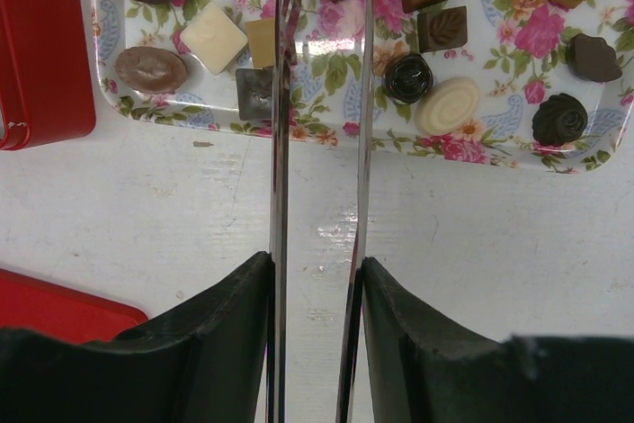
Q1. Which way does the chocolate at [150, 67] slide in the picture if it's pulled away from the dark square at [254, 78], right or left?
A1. left

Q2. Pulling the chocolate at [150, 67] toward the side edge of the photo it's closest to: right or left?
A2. left

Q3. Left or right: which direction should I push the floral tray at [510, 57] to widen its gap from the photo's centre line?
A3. right

